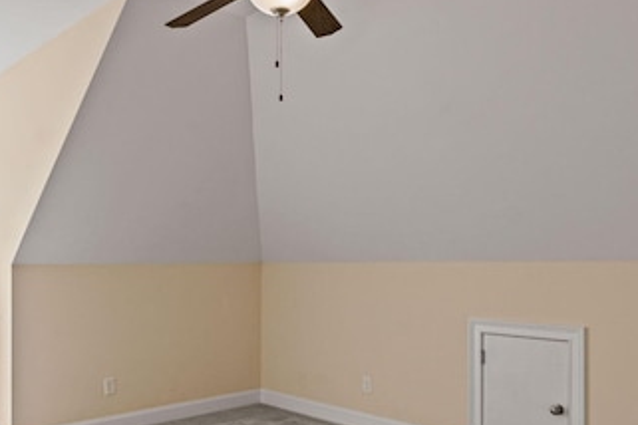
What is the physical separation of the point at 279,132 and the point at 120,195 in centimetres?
115

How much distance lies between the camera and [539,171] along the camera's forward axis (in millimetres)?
3471

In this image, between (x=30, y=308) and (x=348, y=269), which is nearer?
(x=30, y=308)

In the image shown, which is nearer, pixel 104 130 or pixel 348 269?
pixel 104 130

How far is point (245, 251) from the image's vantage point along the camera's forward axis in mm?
5299

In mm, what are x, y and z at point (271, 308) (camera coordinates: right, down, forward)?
(-424, 843, 5436)

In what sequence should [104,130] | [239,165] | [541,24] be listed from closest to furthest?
[541,24], [104,130], [239,165]

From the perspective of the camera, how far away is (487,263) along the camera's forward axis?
4.09 m

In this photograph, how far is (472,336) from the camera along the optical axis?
13.5ft

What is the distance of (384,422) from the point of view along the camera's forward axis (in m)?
4.50

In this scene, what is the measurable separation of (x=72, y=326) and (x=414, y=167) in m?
2.56

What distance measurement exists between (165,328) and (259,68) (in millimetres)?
2138

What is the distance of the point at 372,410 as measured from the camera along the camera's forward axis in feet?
15.1

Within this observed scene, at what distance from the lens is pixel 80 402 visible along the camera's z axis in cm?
425

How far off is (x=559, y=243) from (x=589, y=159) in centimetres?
62

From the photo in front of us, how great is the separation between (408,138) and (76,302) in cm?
252

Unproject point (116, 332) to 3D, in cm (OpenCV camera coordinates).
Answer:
(-151, 89, 451)

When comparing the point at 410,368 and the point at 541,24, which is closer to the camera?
the point at 541,24

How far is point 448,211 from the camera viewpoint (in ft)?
13.1

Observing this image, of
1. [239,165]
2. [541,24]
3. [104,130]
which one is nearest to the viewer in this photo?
[541,24]

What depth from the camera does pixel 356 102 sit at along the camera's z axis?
12.3ft

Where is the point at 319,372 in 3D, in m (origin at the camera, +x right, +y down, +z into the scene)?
(-0.01, 1.28, 5.00)

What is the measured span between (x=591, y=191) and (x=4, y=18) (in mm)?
3262
